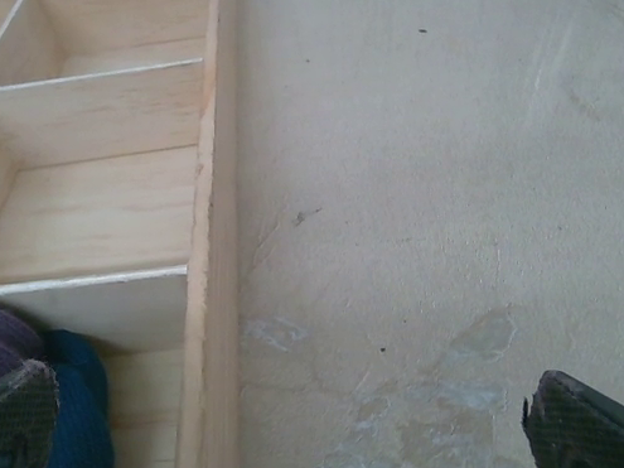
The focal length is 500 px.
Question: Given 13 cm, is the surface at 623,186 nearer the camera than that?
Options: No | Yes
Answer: No

